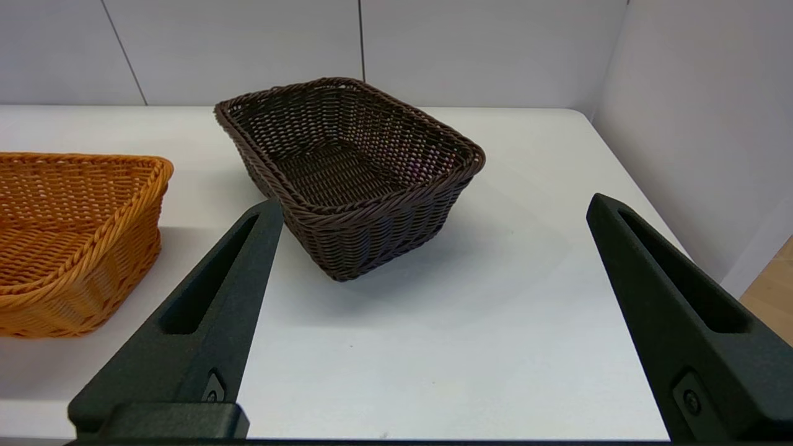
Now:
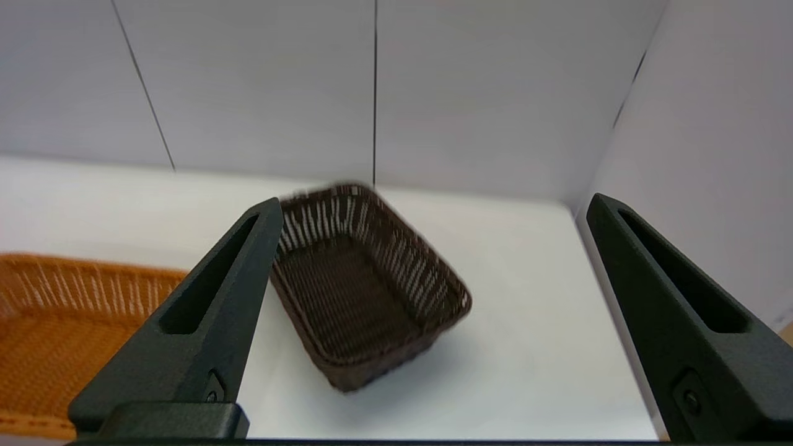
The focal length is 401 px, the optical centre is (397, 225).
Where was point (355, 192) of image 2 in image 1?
[340, 84]
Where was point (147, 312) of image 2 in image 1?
[104, 213]
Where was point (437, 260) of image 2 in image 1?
[439, 126]
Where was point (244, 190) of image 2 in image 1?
hidden
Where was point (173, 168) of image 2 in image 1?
[146, 105]
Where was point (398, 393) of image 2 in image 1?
[404, 276]
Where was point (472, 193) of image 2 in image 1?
[474, 104]
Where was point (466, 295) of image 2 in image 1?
[477, 152]
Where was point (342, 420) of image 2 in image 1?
[337, 305]
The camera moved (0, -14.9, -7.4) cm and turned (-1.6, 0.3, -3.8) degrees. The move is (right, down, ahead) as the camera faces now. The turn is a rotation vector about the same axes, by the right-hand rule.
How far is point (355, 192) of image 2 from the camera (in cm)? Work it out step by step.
Same point in image 1: (340, 84)
Lens distortion: small
Corrected for the turn = (340, 84) rotated by (1.6, -0.3, 3.8) degrees = (347, 68)
Disparity in y = 68 - 192 = -124 px
Pixels from centre = 68 - 225 = -157 px
Depth = (focal length * move down - pixels from centre * move ahead) / disparity = (401 * (-14.9) - (-157) * (-7.4)) / (-124) = (-5974.9 - 1161.8) / (-124) = -7136.7 / (-124) = 57.6 cm
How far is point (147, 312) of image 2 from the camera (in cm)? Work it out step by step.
Same point in image 1: (104, 213)
Lens distortion: small
Corrected for the turn = (104, 213) rotated by (1.6, -0.3, 3.8) degrees = (102, 182)
Disparity in y = 182 - 312 = -130 px
Pixels from centre = 182 - 225 = -43 px
Depth = (focal length * move down - pixels from centre * move ahead) / disparity = (401 * (-14.9) - (-43) * (-7.4)) / (-130) = (-5974.9 - 318.2) / (-130) = -6293.1 / (-130) = 48.4 cm
